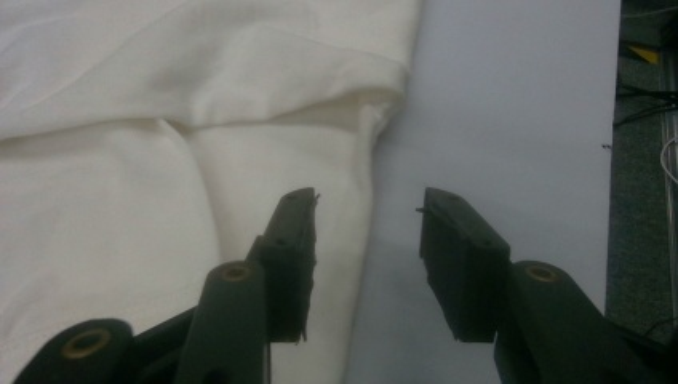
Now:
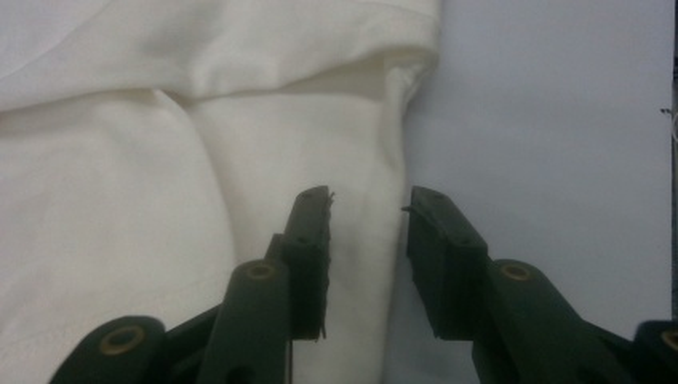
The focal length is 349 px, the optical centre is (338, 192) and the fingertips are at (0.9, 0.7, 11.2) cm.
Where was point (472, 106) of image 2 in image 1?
[436, 137]
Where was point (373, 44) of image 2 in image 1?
[349, 84]
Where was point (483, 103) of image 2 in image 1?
[445, 134]
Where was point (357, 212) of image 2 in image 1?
[329, 229]
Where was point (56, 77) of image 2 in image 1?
[75, 107]
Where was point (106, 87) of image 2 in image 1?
[117, 116]
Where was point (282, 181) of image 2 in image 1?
[266, 200]
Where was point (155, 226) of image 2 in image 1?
[149, 239]
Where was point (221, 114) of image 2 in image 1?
[216, 141]
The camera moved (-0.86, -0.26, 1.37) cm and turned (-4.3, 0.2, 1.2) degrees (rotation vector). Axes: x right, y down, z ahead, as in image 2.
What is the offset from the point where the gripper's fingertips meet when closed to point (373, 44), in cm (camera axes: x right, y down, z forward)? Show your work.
Match in image 1: (349, 84)
Lens distortion: small
Without the rotation = (349, 84) rotated by (4.3, -0.2, -1.2) degrees = (345, 54)
Parallax in x = 345 - 373 = -28 px
Pixels from centre = 345 - 338 = 7 px
Depth = (focal length · move right - pixels from centre · move ahead) / parallax = (349 · (-0.86) - 7 · 1.37) / (-28) = (-300.14 - 9.59) / (-28) = -309.73 / (-28) = 11.1 cm
Right of the camera = (x - centre x) · depth / focal length = (373 - 338) · 11.1 / 349 = 1.1 cm
Down from the camera = (y - centre y) · depth / focal length = (44 - 192) · 11.1 / 349 = -4.7 cm
From the fingertips = (right, down, depth) - fingertips = (1.1, -4.7, 11.1) - (0.9, 0.7, 11.2) = (0.2, -5.4, -0.1) cm
Would the fingertips close on that exact spot? no
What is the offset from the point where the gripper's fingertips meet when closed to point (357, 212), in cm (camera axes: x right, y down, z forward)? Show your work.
Match in image 1: (329, 229)
Lens distortion: small
Without the rotation = (329, 229) rotated by (4.3, -0.2, -1.2) degrees = (328, 203)
Parallax in x = 328 - 357 = -29 px
Pixels from centre = 328 - 338 = -10 px
Depth = (focal length · move right - pixels from centre · move ahead) / parallax = (349 · (-0.86) - (-10) · 1.37) / (-29) = (-300.14 - (-13.7)) / (-29) = -286.44 / (-29) = 9.9 cm
Right of the camera = (x - centre x) · depth / focal length = (357 - 338) · 9.9 / 349 = 0.5 cm
Down from the camera = (y - centre y) · depth / focal length = (212 - 192) · 9.9 / 349 = 0.6 cm
From the fingertips = (right, down, depth) - fingertips = (0.5, 0.6, 9.9) - (0.9, 0.7, 11.2) = (-0.4, -0.1, -1.3) cm
Would the fingertips close on that exact spot? yes
